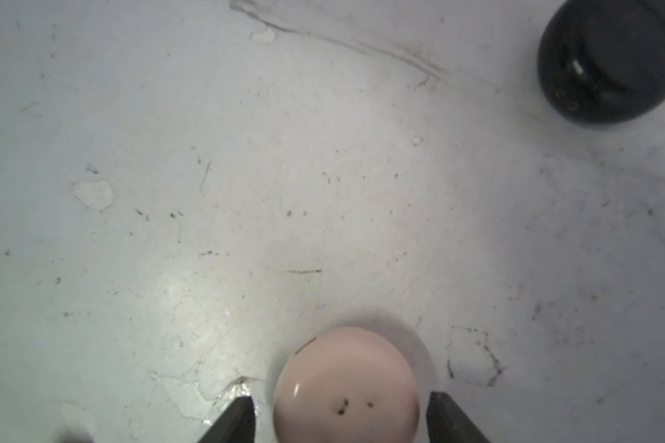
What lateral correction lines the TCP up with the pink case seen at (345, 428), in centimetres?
right: 0.2 centimeters

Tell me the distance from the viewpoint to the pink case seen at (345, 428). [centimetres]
8.9 centimeters

